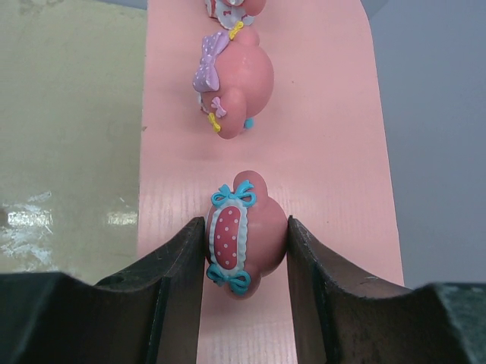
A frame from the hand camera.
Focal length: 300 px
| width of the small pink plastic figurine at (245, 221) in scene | 3.4 centimetres |
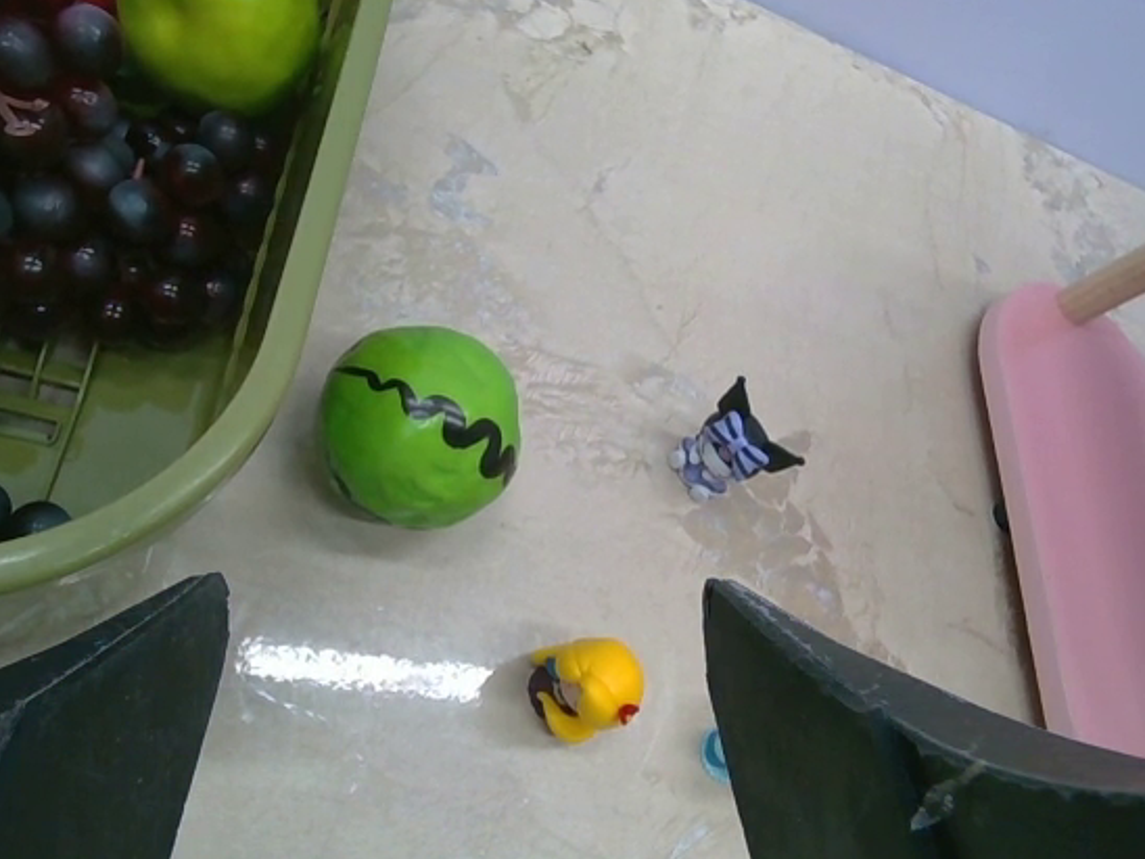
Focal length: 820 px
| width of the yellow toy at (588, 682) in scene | 3.4 centimetres |
